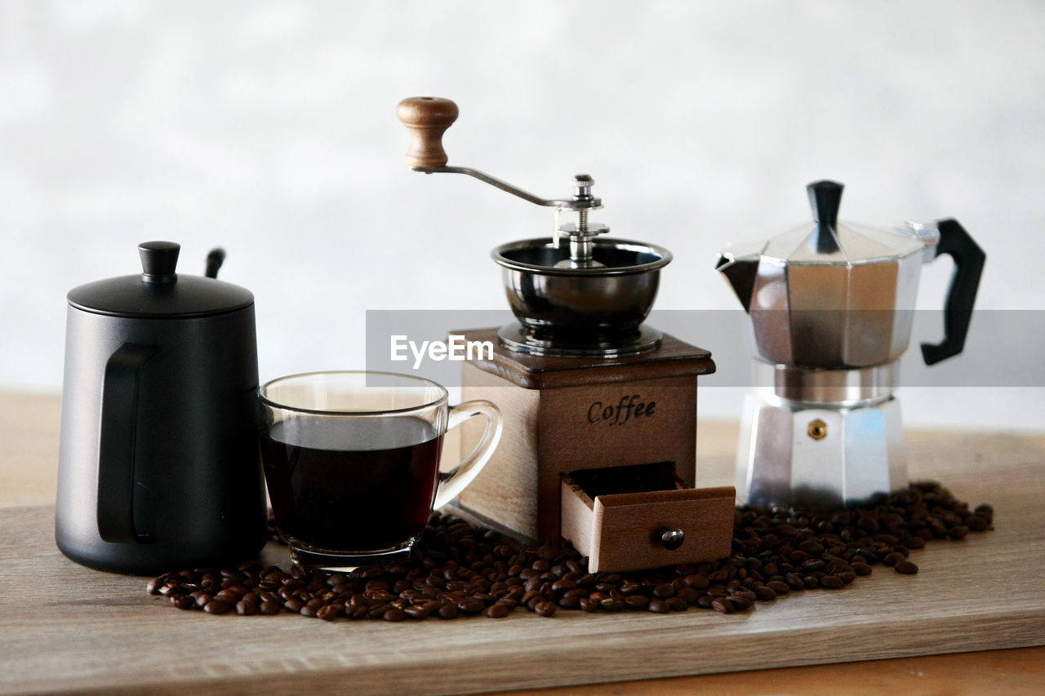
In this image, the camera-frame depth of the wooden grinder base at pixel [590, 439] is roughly 0.887 m.
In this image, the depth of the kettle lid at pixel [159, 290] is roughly 0.827 m.
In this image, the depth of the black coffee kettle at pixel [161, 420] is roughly 0.818 m.
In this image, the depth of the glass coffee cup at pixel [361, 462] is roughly 0.820 m.
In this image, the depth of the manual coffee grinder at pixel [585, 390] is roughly 0.877 m.
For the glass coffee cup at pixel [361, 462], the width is 0.114 m.
